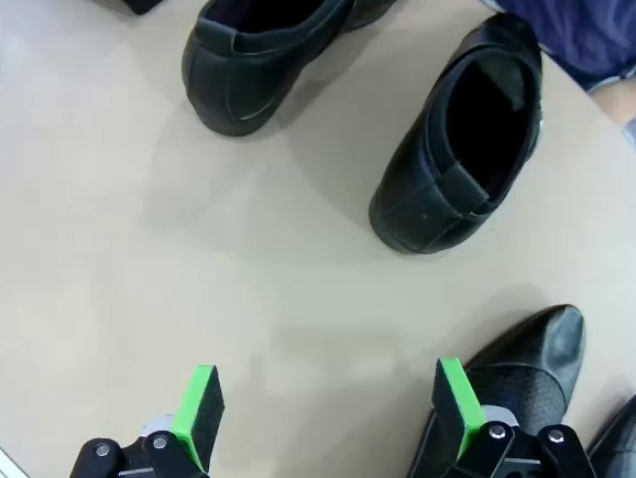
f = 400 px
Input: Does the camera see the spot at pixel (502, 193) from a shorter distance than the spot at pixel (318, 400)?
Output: Yes
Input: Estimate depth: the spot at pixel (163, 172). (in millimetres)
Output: 267 millimetres
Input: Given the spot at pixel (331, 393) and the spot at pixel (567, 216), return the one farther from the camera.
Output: The spot at pixel (567, 216)
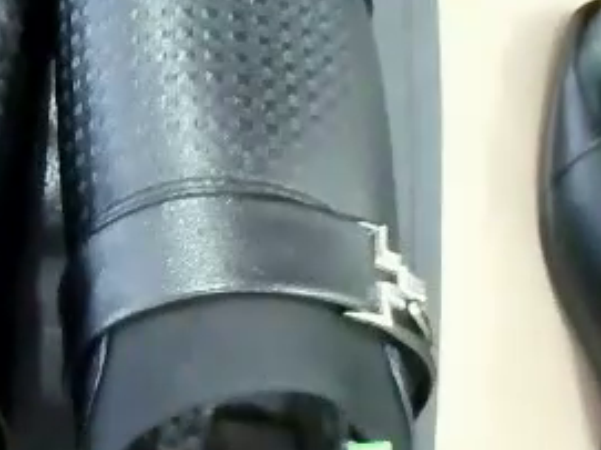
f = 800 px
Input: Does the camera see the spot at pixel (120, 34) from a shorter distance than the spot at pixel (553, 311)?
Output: Yes
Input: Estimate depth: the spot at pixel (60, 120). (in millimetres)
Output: 174 millimetres
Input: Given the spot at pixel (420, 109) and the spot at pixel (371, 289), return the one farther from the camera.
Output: The spot at pixel (420, 109)
